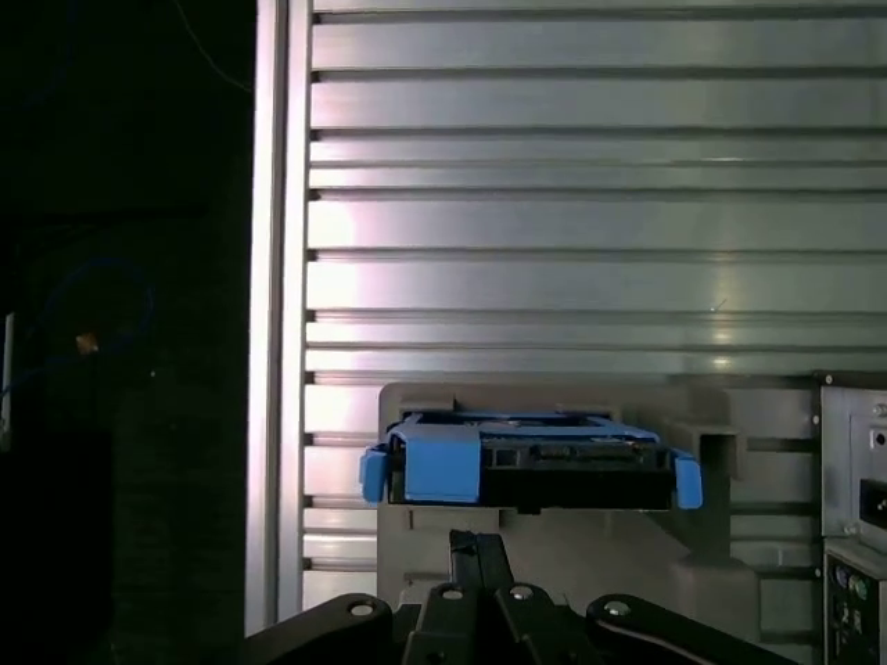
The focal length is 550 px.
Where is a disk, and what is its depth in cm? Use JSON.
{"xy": [534, 464], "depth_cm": 19.4}
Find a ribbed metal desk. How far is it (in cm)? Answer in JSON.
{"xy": [555, 208], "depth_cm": 35.0}
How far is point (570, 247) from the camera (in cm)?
34.9
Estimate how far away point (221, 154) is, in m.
1.158
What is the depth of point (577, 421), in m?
0.276
